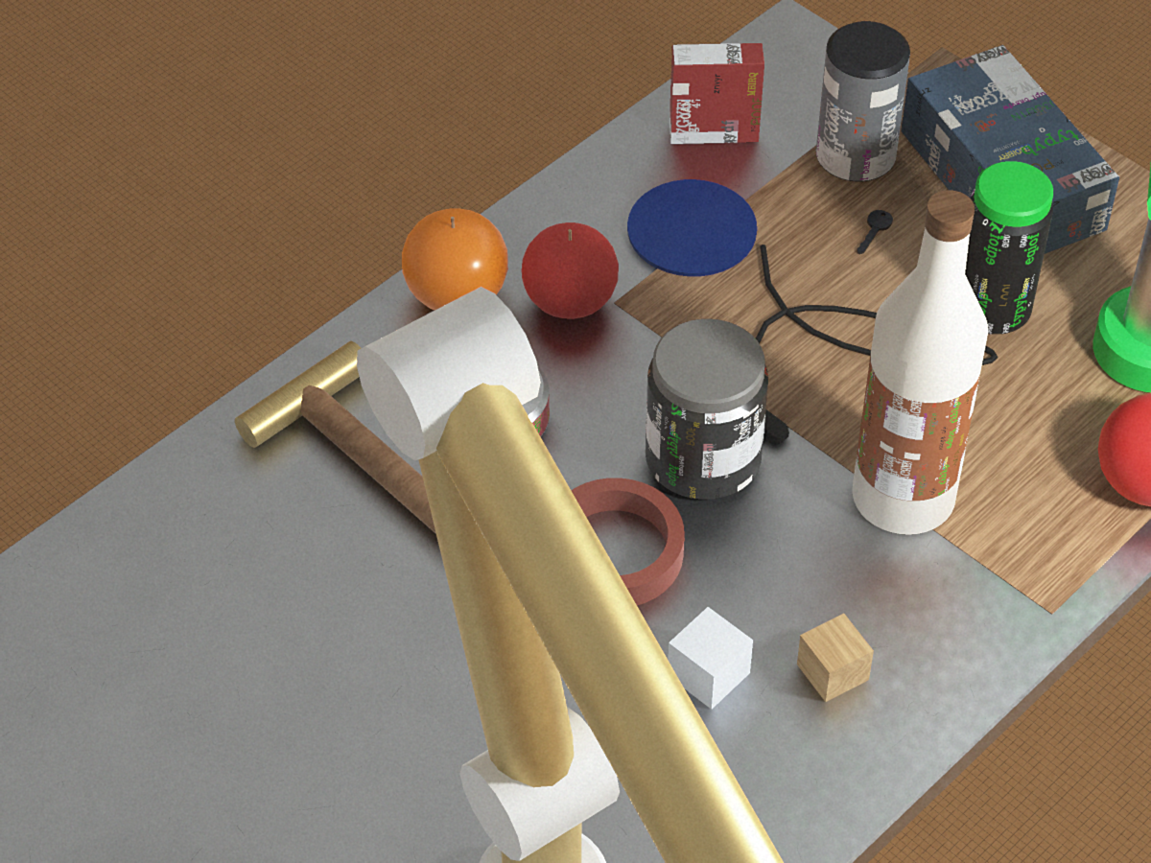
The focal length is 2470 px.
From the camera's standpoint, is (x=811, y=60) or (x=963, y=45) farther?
(x=963, y=45)

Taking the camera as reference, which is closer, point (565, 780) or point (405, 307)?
point (565, 780)

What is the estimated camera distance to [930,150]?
2.02 meters

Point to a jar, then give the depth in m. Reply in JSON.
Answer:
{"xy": [706, 408], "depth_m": 1.731}

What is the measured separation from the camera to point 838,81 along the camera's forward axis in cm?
194.0

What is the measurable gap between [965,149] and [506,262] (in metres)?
0.38

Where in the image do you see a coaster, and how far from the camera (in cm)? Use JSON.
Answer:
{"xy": [692, 227], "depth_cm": 198.0}

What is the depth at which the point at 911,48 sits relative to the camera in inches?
133.05

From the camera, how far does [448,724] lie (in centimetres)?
169.2

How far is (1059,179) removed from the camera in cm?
193.3

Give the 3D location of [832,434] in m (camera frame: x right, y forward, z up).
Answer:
(0.193, 1.851, -0.003)

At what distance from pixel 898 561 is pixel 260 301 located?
1.48 metres

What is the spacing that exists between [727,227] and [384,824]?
0.60 m

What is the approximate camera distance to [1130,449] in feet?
5.77

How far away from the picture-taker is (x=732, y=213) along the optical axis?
1990 mm

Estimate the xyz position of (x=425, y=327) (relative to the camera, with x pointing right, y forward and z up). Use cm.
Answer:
(-7.7, 126.5, 5.3)

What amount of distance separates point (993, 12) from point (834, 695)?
1926 mm

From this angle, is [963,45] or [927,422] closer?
[927,422]

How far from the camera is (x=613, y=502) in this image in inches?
70.88
